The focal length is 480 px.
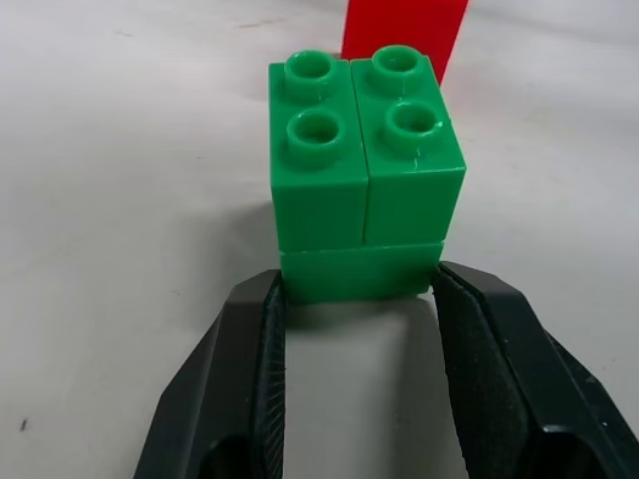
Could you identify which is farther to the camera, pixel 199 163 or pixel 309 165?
pixel 199 163

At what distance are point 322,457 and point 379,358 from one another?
0.071 feet

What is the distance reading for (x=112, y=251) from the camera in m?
0.11

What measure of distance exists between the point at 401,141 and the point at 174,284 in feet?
0.18

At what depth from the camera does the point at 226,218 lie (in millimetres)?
114

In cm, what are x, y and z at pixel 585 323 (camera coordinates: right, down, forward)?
(5.6, 1.8, 10.0)

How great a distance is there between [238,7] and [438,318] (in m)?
0.14

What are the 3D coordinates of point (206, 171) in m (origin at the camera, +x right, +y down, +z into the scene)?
(-0.029, -0.018, 0.125)

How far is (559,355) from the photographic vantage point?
69 mm

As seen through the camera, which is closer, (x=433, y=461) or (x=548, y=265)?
(x=433, y=461)

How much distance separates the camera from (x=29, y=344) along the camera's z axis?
9.1 centimetres

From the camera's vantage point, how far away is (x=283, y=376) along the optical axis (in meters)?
0.09

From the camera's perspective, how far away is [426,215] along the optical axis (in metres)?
0.09

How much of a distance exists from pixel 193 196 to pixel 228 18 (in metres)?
0.09

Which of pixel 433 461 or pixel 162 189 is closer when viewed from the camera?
pixel 433 461

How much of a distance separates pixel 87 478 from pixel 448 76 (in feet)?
0.49

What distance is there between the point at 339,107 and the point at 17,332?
7.7 centimetres

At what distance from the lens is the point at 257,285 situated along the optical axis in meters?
0.10

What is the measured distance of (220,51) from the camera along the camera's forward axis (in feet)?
0.53

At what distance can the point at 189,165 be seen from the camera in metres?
0.13

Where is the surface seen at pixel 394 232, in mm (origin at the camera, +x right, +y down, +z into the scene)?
(15, -1, 94)
